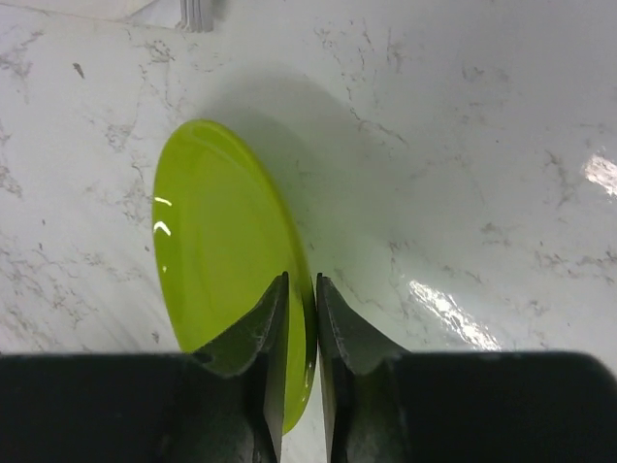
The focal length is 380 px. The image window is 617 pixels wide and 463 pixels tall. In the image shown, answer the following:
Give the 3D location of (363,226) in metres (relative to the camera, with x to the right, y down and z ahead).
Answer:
(0.025, -0.002, 0.171)

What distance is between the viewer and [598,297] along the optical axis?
13.3 centimetres

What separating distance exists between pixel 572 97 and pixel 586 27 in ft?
0.067

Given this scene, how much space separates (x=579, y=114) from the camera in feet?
0.405

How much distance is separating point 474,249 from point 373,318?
0.188 ft

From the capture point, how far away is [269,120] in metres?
0.183

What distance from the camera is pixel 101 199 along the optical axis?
26.7 centimetres

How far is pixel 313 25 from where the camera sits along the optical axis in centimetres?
16.0

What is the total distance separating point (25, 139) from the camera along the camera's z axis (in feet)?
0.985

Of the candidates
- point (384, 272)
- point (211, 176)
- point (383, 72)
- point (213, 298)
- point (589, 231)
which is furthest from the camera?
point (213, 298)

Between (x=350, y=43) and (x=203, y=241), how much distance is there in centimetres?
13.4

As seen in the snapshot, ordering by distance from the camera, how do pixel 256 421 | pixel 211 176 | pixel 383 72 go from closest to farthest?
pixel 256 421 → pixel 383 72 → pixel 211 176

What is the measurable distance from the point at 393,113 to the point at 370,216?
45 mm

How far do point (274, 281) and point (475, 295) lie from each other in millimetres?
83

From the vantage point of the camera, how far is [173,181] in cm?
21.9

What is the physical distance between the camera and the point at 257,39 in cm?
17.5

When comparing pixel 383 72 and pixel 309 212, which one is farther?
pixel 309 212

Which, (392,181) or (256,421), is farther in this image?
(392,181)

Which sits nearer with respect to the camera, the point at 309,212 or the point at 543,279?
the point at 543,279

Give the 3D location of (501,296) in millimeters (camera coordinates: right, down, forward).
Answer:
(76, 26, 149)

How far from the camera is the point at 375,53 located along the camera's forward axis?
151 millimetres

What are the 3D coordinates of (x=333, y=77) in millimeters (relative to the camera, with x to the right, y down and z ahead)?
(11, -66, 162)

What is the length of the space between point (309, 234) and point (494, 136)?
91mm
